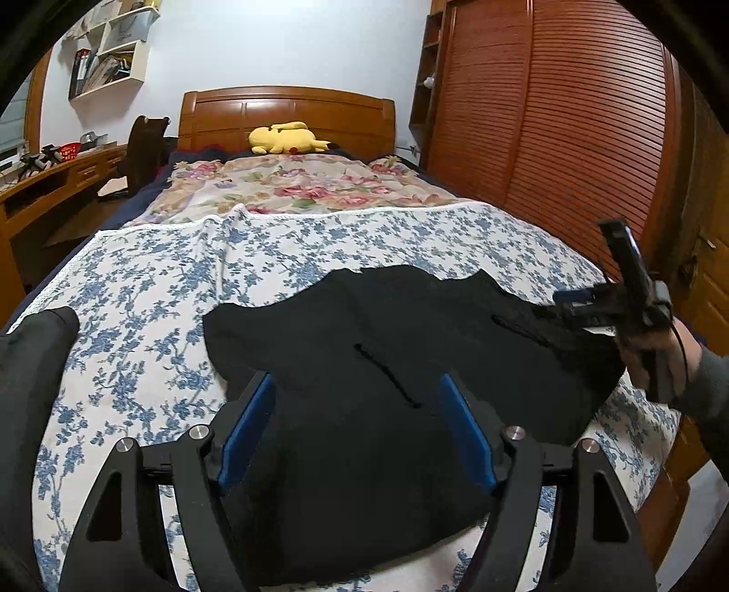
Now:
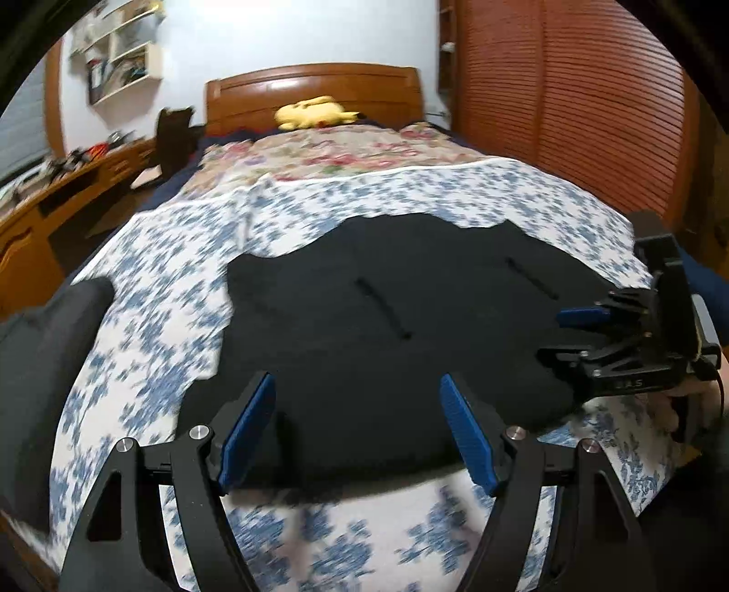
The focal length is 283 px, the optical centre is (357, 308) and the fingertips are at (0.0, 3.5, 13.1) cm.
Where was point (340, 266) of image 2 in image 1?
[332, 327]
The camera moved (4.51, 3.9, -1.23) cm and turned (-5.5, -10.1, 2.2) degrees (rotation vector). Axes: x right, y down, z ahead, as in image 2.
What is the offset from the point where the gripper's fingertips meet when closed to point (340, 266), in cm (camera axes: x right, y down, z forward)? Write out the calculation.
Same point in image 1: (332, 327)
Lens distortion: small
Corrected for the turn = (332, 327) rotated by (5.5, 10.1, -2.2) degrees = (382, 300)
Disparity in x = 382 - 340 = 42 px
Pixels from centre = 382 - 357 = 25 px
Depth = (focal length * move right - pixels from centre * move ahead) / disparity = (283 * 4.51 - 25 * (-1.23)) / 42 = (1276.33 - (-30.75)) / 42 = 1307.08 / 42 = 31.1 cm
Right of the camera = (x - centre x) * depth / focal length = (340 - 357) * 31.1 / 283 = -1.9 cm
Down from the camera = (y - centre y) * depth / focal length = (266 - 308) * 31.1 / 283 = -4.6 cm
From the fingertips = (right, down, depth) - fingertips = (-1.9, -4.6, 31.1) - (0.0, 3.5, 13.1) = (-1.9, -8.1, 18.0) cm
Between the fingers? no
